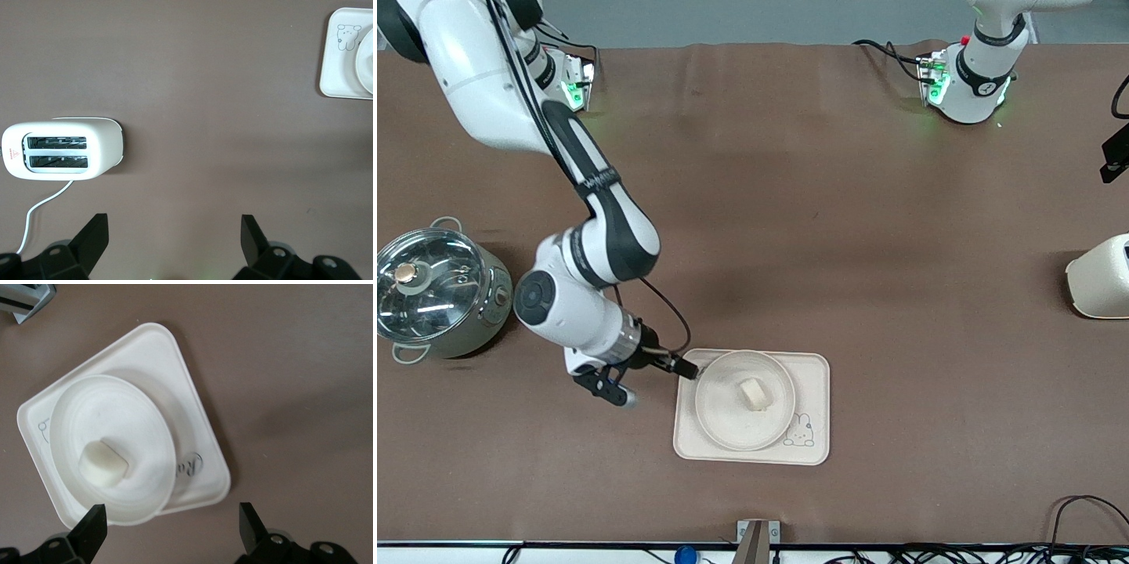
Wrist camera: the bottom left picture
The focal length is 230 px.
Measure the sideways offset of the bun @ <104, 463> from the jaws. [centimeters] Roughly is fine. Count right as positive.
-10
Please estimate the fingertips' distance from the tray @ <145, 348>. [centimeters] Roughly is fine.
19
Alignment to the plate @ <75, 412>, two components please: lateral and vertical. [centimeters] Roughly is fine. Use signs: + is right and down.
[-15, -6]
